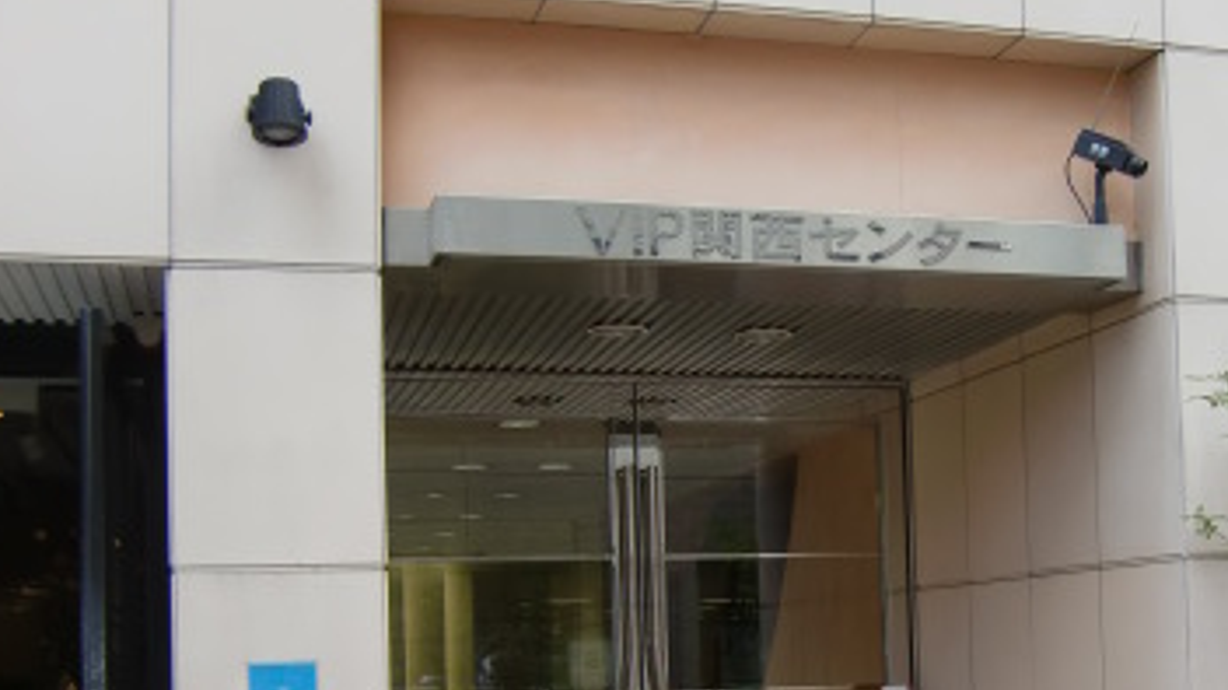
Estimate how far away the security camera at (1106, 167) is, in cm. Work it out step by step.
Endpoints: (1145, 158), (1091, 222)
Physical size ≈ 19.6 cm
Size in pixels = sqrt((1145 - 1091)^2 + (222 - 158)^2) = 84 px
Focal length ≈ 1810 px
Depth = focal length * physical size / size in pixels = 1810 * 19.6 / 84 = 422.3 cm
